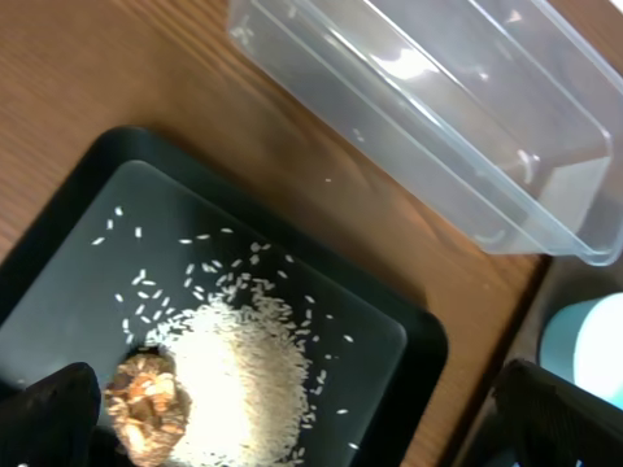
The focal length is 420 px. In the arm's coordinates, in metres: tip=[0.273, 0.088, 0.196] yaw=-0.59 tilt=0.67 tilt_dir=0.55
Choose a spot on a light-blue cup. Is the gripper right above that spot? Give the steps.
Light-blue cup: pixel (609, 339)
Spot straight below the gripper: (202, 323)
Error right in the picture: about 0.352 m
Error up in the picture: about -0.017 m
Picture right, in the arm's axes = (cos(yaw), sin(yaw)) = (cos(-0.59), sin(-0.59)) = (0.831, -0.556)
Picture up, in the arm's axes = (-sin(yaw), cos(yaw)) = (0.556, 0.831)
Move = error right * picture right + error up * picture up = 0.352 * (0.831, -0.556) + (-0.017) * (0.556, 0.831) = (0.283, -0.210) m
Goal = tip + move = (0.273, 0.088) + (0.283, -0.210) = (0.556, -0.122) m
Length of the move = sqrt(0.283^2 + (-0.210)^2) = 0.352 m
Lined up (within 0.02 m)? 0.352 >= 0.02, so no
